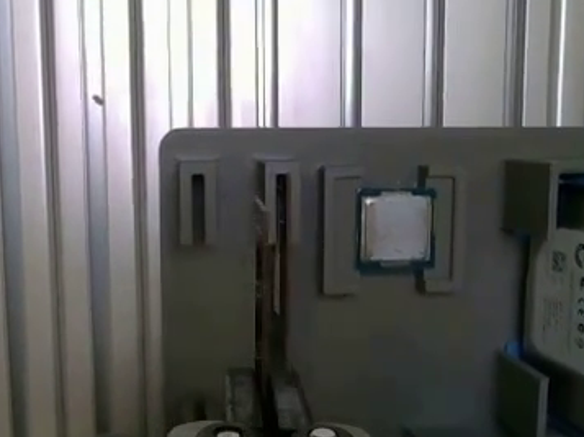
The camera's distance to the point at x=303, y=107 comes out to thirty centimetres.
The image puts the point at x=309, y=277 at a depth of thirty centimetres.
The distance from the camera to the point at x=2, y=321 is twenty-eight centimetres.
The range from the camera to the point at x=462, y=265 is thirty-one centimetres.
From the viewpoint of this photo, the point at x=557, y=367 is thirty centimetres away.
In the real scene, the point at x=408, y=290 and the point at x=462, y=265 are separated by three centimetres, point to point.
